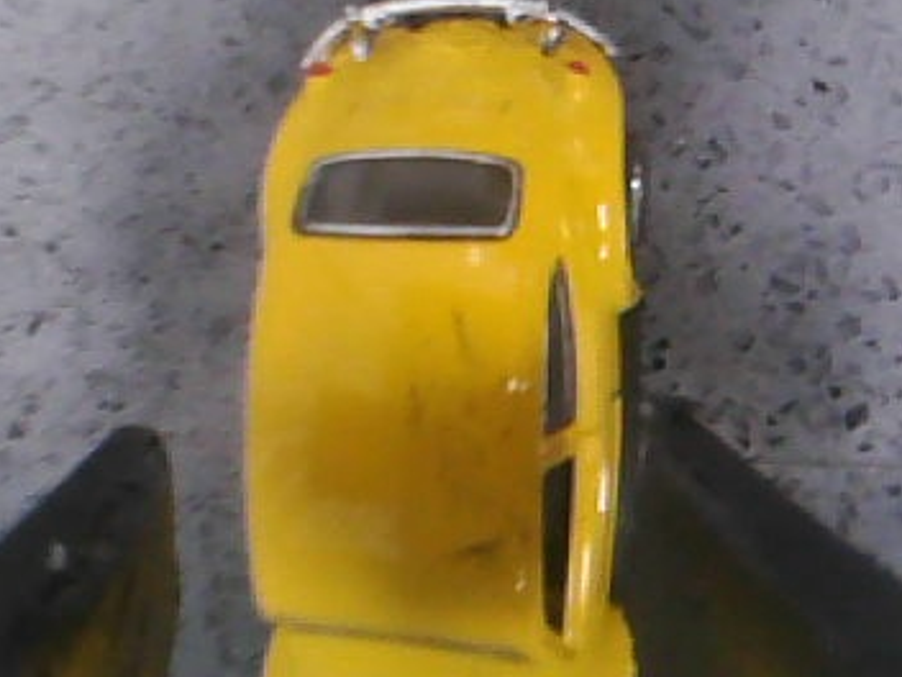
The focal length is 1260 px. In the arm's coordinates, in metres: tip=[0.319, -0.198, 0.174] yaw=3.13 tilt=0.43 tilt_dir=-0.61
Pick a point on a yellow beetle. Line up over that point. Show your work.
Yellow beetle: at (442, 470)
Spot straight below the gripper: (407, 552)
Error right in the picture ≈ 0.003 m
Error up in the picture ≈ 0.008 m
Picture right, in the arm's axes = (cos(yaw), sin(yaw)) = (cos(3.13), sin(3.13)) = (-1.000, 0.012)
Picture up, in the arm's axes = (-sin(yaw), cos(yaw)) = (-0.012, -1.000)
Move = error right * picture right + error up * picture up = 0.003 * (-1.000, 0.012) + 0.008 * (-0.012, -1.000) = (-0.003, -0.008) m
Goal = tip + move = (0.319, -0.198) + (-0.003, -0.008) = (0.316, -0.206) m
Length of the move = sqrt((-0.003)^2 + (-0.008)^2) = 0.009 m
Lined up before the move (within 0.02 m)? 0.009 < 0.02, so yes
